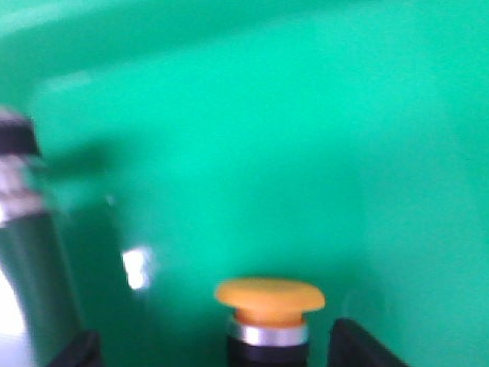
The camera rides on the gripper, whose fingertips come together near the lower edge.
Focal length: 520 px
How far ahead, along the approach direction, is the glossy green tray near (346, 137) from the gripper fingers?
1: 58 millimetres 2: 32 millimetres 3: 190 millimetres 4: 105 millimetres
-> 4: 105 millimetres
In this image, is the round yellow-orange cap near (265, 301) less than 70 millimetres from the tips of the fingers?
1: No 2: Yes
-> 2: Yes
Is the glossy green tray near (346, 137) right of the gripper or left of it?
1: right 2: left
-> 1: right
up or down, gripper frame, gripper line to the glossy green tray near (346, 137), how far
1: up by 31 millimetres 2: down by 31 millimetres
-> 1: up by 31 millimetres
